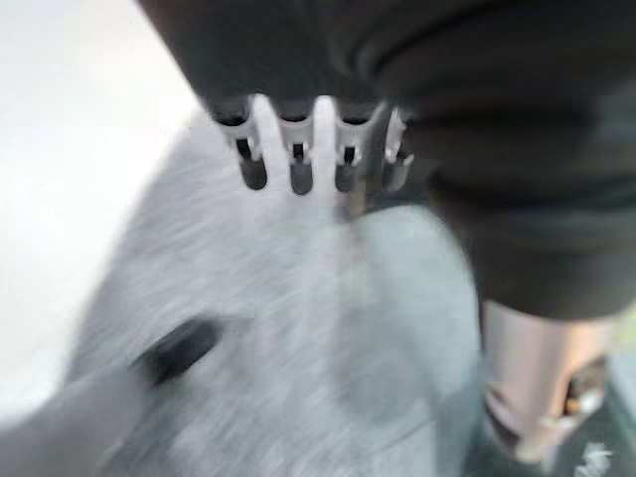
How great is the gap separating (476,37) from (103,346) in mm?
661

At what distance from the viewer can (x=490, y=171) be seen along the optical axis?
2.39 inches

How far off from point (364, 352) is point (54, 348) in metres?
0.552

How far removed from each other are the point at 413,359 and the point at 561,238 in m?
0.677

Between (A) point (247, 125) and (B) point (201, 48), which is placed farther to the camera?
(A) point (247, 125)

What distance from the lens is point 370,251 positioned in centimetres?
72.3

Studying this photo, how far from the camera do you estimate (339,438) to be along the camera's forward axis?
1.938 ft

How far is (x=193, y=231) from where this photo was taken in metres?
0.628

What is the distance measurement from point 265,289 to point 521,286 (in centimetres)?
57.9

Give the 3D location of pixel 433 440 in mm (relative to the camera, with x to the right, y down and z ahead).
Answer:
(225, 375, 639)

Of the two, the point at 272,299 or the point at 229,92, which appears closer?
the point at 229,92

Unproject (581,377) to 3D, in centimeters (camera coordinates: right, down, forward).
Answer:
(11.8, 5.4, 14.1)

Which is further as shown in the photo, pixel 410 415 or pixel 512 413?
pixel 410 415

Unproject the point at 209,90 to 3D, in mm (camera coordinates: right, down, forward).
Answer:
(-30, -44, 82)

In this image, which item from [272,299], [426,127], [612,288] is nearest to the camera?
[426,127]

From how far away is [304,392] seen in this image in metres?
0.597

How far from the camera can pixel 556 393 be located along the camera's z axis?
151mm

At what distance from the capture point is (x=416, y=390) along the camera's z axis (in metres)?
0.659

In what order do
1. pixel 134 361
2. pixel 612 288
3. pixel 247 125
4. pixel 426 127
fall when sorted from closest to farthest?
pixel 426 127
pixel 612 288
pixel 247 125
pixel 134 361

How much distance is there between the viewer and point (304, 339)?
24.60 inches

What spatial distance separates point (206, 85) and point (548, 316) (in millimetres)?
138

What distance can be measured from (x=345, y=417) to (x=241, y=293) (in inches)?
12.42

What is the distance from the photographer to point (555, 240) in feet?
0.190
